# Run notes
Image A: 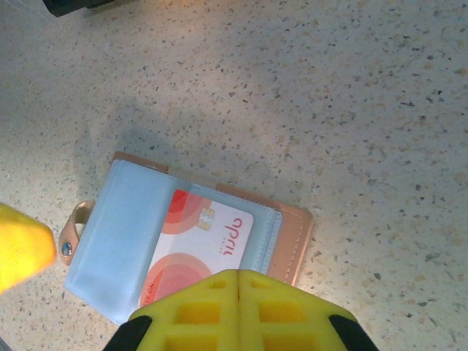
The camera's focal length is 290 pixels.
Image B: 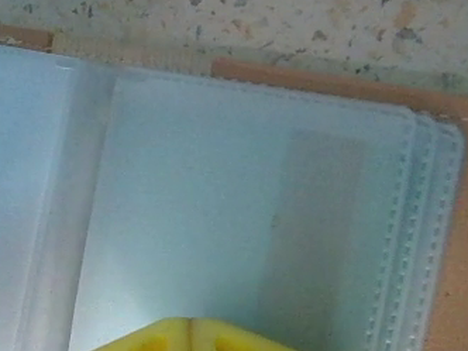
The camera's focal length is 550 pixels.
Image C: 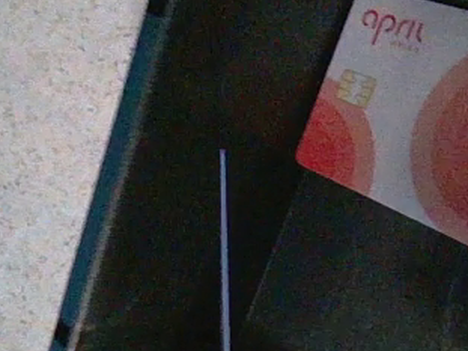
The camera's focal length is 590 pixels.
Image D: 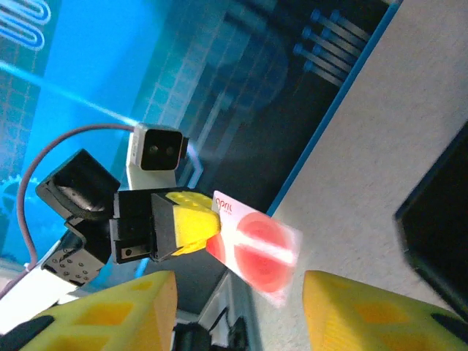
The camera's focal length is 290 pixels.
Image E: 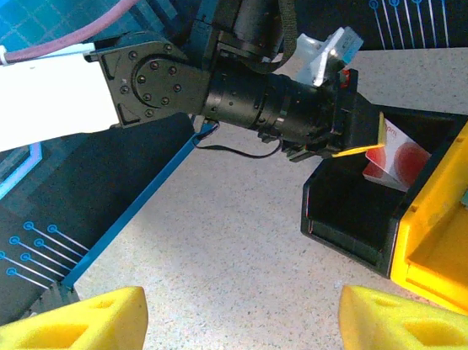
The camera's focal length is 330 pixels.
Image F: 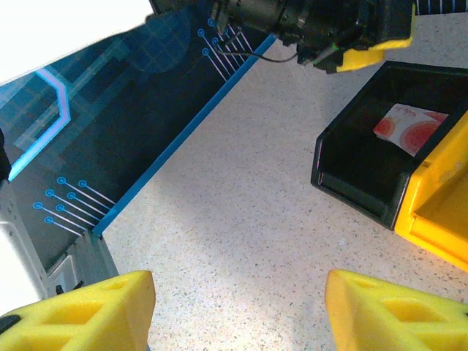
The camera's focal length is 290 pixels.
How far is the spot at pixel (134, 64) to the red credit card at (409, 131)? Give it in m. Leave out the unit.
0.543
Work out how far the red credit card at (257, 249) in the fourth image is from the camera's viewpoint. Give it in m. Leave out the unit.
0.196
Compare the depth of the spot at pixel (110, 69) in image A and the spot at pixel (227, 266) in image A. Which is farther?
spot at pixel (110, 69) in image A
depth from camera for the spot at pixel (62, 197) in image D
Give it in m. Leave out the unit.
0.299
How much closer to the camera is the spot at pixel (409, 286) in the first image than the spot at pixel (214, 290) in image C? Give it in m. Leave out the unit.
0.075
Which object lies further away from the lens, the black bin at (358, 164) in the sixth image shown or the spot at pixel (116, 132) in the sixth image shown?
spot at pixel (116, 132) in the sixth image shown
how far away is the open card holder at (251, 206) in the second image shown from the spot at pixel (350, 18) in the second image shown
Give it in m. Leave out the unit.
0.037
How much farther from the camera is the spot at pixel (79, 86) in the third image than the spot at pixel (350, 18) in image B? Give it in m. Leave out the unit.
0.187
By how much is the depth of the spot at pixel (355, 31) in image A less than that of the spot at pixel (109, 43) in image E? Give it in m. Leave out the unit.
0.098
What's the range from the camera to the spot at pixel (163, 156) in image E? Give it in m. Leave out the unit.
0.773
